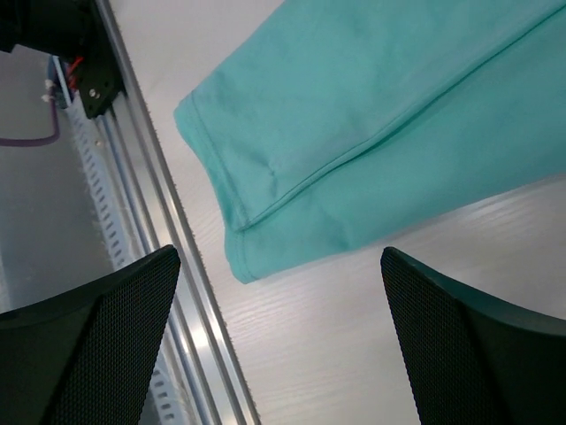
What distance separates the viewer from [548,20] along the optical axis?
0.494ft

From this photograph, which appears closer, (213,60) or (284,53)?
(284,53)

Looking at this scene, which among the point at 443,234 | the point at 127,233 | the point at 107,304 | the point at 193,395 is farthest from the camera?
the point at 127,233

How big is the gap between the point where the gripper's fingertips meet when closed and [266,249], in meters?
0.092

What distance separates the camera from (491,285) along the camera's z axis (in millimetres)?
174

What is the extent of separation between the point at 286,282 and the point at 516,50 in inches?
7.36

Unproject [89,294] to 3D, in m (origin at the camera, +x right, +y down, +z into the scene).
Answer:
(-0.052, 0.022, 0.091)

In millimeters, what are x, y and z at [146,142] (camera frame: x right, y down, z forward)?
(-137, -70, 343)

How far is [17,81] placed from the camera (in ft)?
1.718

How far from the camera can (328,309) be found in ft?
0.754

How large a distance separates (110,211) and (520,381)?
39.6 cm

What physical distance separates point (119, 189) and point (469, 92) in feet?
1.109

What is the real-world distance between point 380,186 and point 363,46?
83 millimetres

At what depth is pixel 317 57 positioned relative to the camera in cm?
22.1

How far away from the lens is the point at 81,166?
41.6 centimetres

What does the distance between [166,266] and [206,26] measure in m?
0.235

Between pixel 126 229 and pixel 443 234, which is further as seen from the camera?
pixel 126 229

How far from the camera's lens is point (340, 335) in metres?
0.225

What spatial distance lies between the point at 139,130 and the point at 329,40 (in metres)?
0.226

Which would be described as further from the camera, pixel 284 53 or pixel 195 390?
pixel 195 390

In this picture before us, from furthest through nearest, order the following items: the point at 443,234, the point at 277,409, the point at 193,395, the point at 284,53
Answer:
the point at 193,395 > the point at 277,409 > the point at 284,53 > the point at 443,234

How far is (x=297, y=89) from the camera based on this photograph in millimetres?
231

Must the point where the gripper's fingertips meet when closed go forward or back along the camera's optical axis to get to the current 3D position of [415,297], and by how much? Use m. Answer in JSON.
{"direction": "back", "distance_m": 0.038}

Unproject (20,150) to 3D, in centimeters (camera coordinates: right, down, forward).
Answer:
(-40.4, -9.4, 52.5)

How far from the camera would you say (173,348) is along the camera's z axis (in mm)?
323

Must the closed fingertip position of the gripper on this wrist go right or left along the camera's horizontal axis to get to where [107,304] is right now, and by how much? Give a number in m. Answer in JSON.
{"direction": "left", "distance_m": 0.043}

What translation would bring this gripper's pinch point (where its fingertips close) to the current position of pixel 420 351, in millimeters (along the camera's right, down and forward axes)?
(45, 25, -42)
